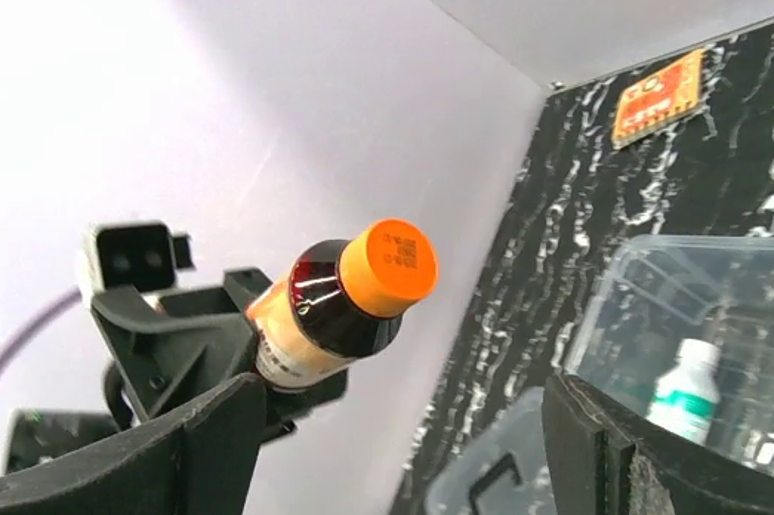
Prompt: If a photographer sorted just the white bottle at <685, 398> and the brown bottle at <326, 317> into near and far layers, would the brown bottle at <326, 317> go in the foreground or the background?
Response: The foreground

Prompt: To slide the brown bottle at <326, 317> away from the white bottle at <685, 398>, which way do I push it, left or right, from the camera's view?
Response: Left

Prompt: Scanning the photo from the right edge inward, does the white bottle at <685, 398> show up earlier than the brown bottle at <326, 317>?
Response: Yes

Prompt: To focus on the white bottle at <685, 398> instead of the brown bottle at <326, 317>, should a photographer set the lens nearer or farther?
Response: Farther

